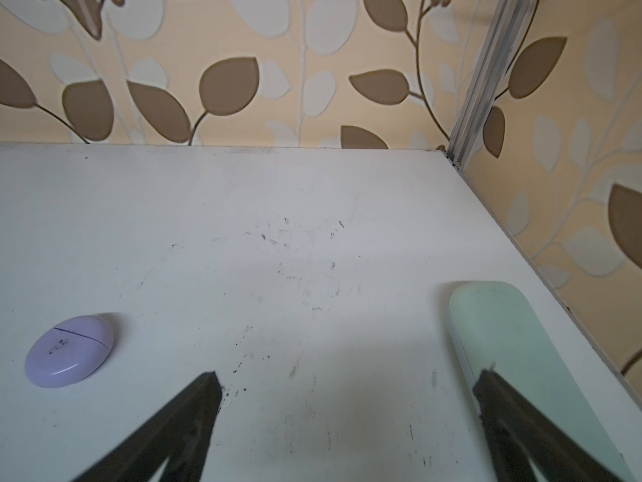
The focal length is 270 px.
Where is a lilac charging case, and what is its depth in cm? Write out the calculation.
Location: (68, 350)
Endpoints: (55, 326), (86, 377)
Size in pixels = sqrt((86 - 55)^2 + (377 - 326)^2) = 60 px
Real size: about 4.7 cm
Distance = focal length * real size / size in pixels = 270 * 4.7 / 60 = 21.1 cm
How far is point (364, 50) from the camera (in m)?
0.437
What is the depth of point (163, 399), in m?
0.200
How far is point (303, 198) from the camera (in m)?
0.385
